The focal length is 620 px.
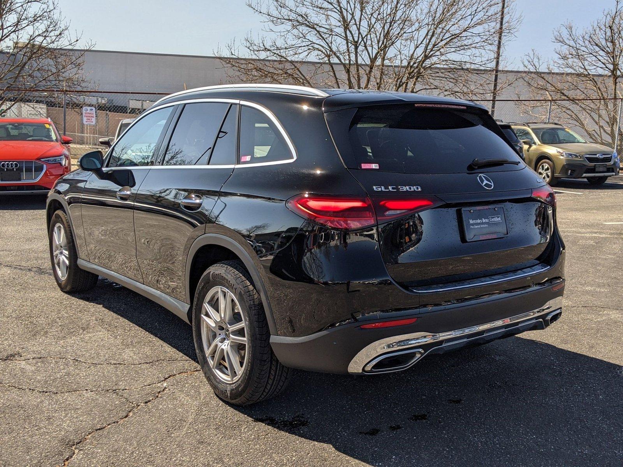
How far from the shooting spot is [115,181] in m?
4.58

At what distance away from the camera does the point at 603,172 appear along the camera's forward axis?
15.5 meters

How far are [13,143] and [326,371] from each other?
431 inches

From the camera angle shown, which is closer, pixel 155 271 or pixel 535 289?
pixel 535 289

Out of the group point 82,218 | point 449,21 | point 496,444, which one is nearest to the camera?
point 496,444

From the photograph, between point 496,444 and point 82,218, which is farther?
point 82,218

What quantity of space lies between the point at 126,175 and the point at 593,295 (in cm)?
418

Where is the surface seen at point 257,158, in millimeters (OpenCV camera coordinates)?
(-289, -407, 3367)

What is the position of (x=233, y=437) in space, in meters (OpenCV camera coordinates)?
(-0.39, 1.02, 3.11)

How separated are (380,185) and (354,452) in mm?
1276

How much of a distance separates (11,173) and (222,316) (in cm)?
931

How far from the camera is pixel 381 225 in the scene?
289cm

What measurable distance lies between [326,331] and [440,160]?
3.58 feet

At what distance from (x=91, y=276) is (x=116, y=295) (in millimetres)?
280

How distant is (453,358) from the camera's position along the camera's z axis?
13.8 ft

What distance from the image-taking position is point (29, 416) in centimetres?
328

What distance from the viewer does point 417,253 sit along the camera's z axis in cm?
298

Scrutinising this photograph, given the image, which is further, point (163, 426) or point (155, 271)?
point (155, 271)

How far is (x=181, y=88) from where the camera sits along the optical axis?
3503 centimetres

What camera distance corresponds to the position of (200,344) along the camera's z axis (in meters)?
3.65

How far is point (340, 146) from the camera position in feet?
10.0

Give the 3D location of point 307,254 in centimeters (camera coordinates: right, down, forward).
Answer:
(-2, 10, 289)

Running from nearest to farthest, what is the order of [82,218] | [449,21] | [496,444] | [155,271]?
1. [496,444]
2. [155,271]
3. [82,218]
4. [449,21]
